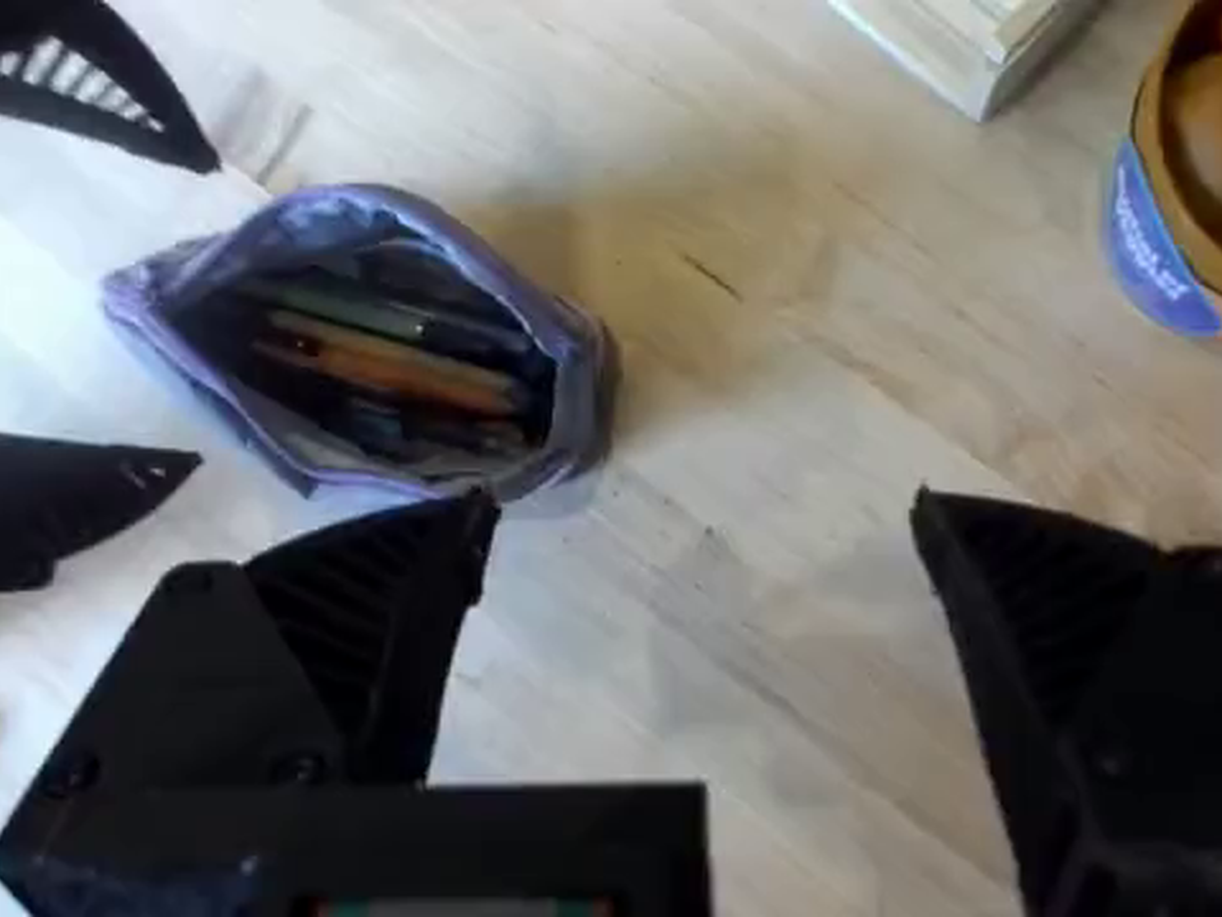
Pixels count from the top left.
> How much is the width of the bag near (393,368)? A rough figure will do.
16 cm
